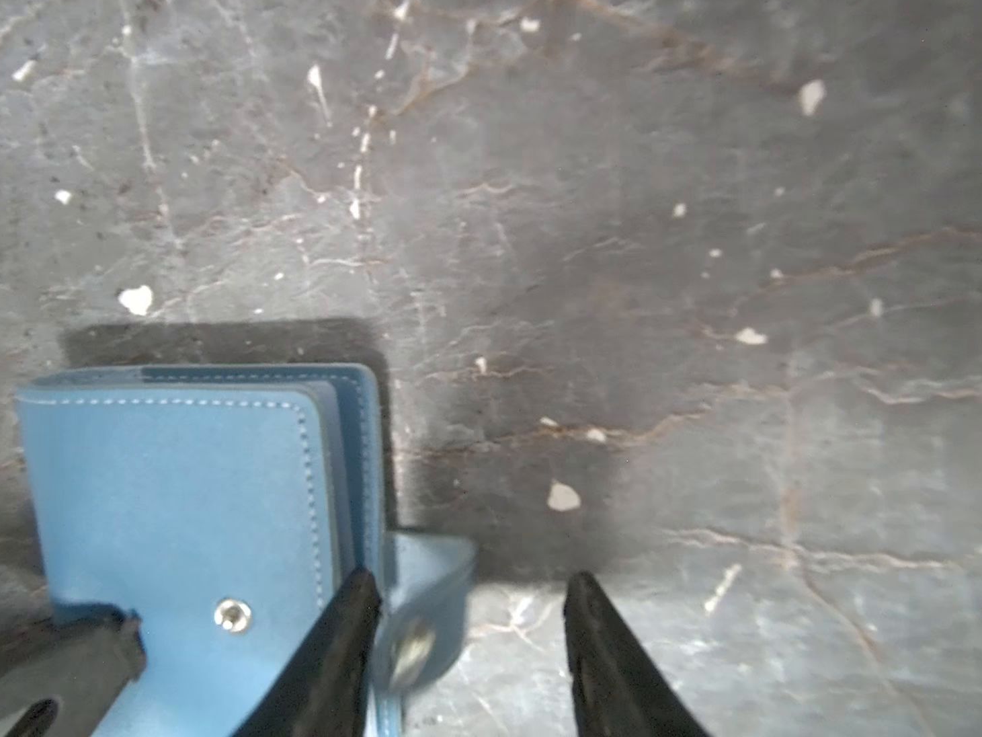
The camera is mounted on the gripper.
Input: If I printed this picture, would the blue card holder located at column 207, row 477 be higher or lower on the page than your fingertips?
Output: higher
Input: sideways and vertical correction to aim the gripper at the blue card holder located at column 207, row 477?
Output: left: 56 mm, up: 18 mm
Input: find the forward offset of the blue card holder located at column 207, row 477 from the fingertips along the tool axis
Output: ~14 mm
